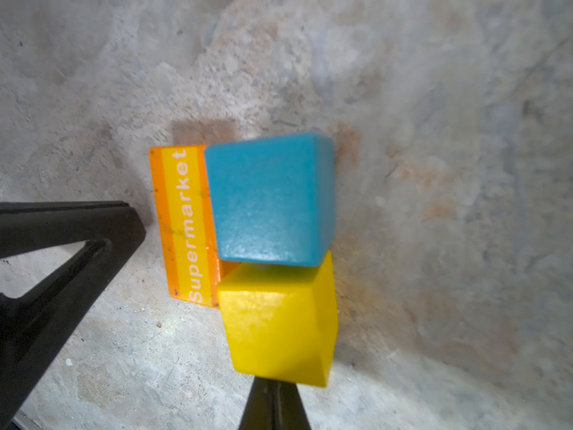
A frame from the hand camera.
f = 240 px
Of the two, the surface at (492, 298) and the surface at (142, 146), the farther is the surface at (142, 146).
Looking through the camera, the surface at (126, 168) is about 0.111 m away.
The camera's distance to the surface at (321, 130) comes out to 0.081 m.
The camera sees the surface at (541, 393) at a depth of 0.076 m.
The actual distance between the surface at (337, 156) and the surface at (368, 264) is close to 0.036 m.
